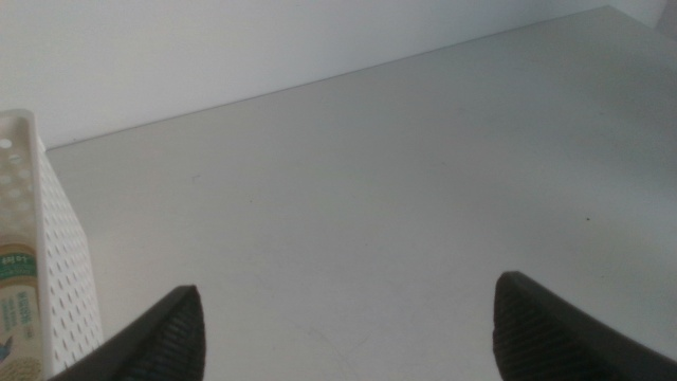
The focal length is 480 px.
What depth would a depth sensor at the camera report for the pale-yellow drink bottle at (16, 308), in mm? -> 349 millimeters
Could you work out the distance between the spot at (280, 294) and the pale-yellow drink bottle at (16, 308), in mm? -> 198 millimeters
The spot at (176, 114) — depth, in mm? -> 607 millimeters
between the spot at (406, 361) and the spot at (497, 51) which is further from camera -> the spot at (497, 51)
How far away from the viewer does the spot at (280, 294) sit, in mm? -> 424 millimeters
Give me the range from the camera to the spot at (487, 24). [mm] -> 716 millimeters
